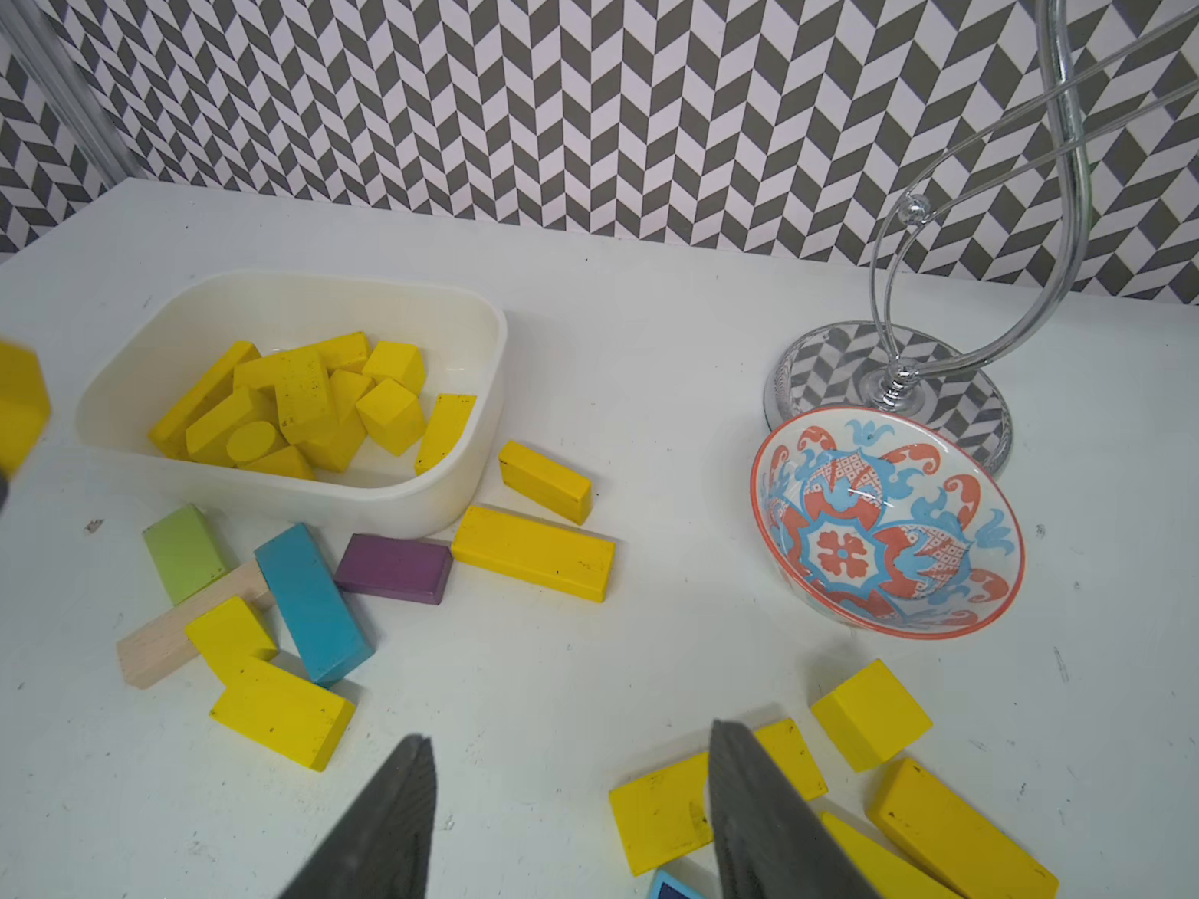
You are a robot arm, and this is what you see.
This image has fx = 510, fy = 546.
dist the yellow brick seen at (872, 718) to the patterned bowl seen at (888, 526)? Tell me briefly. ~4.4 in
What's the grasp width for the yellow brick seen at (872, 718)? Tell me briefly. Close to 1.5 in.
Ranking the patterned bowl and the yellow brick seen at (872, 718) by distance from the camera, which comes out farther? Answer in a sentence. The patterned bowl is deeper.
